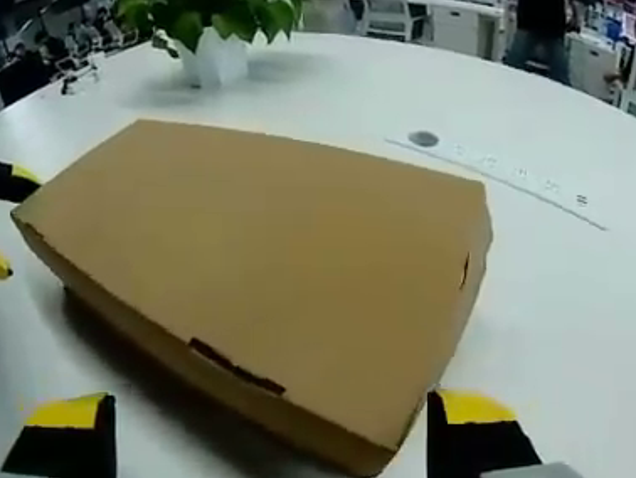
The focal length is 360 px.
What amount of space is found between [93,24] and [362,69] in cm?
668.6

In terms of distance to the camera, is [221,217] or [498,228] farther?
[498,228]

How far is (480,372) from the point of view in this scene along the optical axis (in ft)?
0.655

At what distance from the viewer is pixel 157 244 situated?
161mm

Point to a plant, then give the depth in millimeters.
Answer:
(212,5), 507 millimeters

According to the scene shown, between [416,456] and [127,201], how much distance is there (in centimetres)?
22.6

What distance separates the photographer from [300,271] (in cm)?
14.5

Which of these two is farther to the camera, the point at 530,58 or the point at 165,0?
the point at 530,58

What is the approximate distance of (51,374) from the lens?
195 mm

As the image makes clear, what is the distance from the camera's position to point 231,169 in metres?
0.208

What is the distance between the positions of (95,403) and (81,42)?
711.4cm

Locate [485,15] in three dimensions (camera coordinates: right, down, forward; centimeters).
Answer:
(148.4, -184.7, 231.7)

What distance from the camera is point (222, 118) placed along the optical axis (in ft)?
1.684

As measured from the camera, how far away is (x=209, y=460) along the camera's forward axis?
0.164 metres

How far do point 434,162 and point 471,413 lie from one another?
1.125 feet

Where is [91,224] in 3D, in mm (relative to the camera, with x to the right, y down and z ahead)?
(-131, -9, 177)

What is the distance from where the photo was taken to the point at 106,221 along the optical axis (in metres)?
0.178
